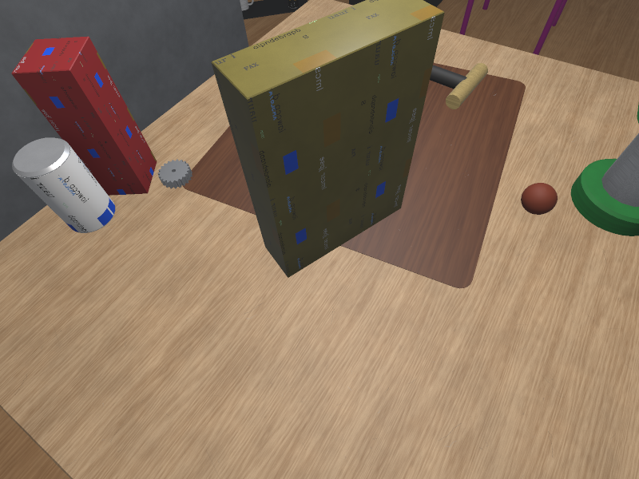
Q: what is distance of the box @ (330, 122) to the camera
Give it in inches. No need to be exact.
A: 13 inches
Q: Please determine how far apart the ball @ (539, 198) and the gear @ (175, 173) are. Give it in inches. No need to be exact.
A: 20 inches
Q: Report the point-to-point distance between pixel (97, 114) and the box @ (330, 122). Give it in inches. No need to be exact.
A: 12 inches
Q: The ball @ (539, 198) — depth in inches? No need to be exact.
A: 20 inches
Q: I'd like the distance from the camera to the gear @ (175, 173). Give it in inches. No need to be exact.
A: 23 inches
Q: Of pixel (455, 456) and pixel (379, 198), which is a longer way from the camera?
A: pixel (379, 198)
Q: If I'm looking through this camera, how far away is pixel (80, 178) in inches? No need to be exact.
A: 19 inches
